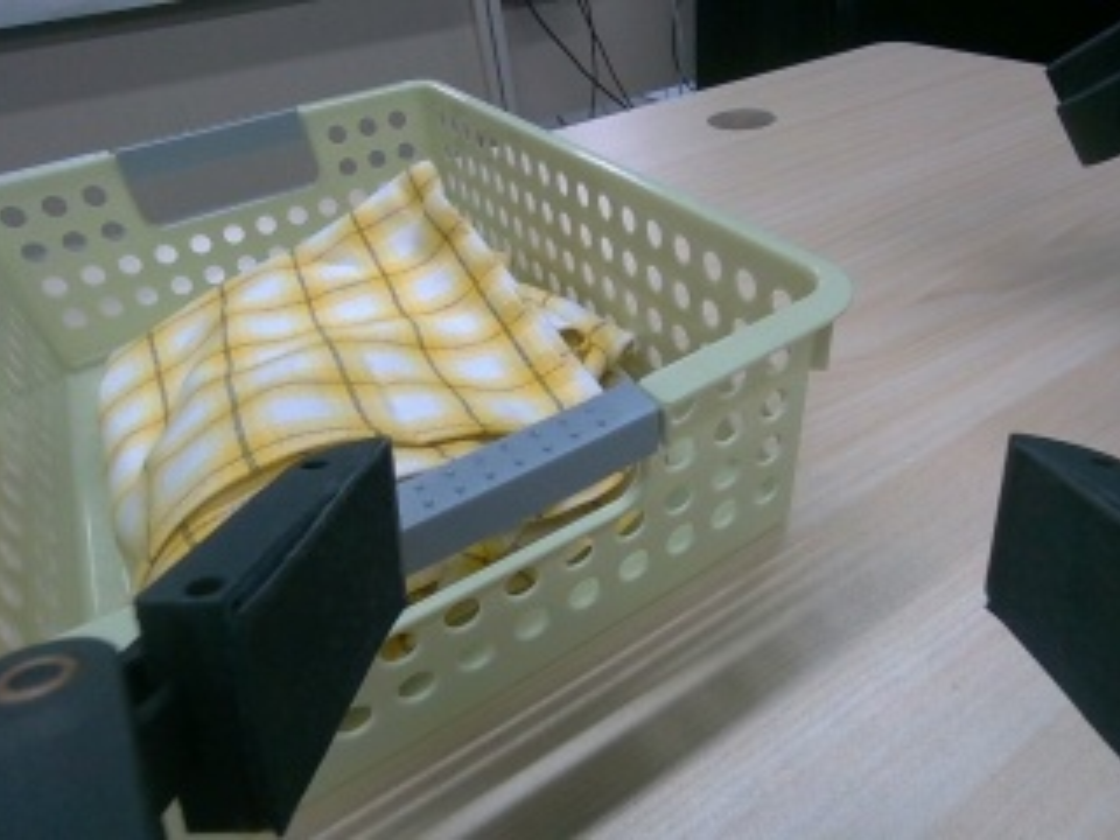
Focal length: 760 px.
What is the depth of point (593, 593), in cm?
19.3
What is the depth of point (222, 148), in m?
0.336
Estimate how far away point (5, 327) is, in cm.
28.5
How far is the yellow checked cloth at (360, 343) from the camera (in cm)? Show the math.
Real size ~ 14.2 cm
Edge pixels: (107, 455), (514, 276)
Size in the image = sqrt((514 - 107)**2 + (455 - 276)**2) = 445 px
Distance from the camera = focal length * real size / size in the image = 760 * 14.2 / 445 = 24.3 cm
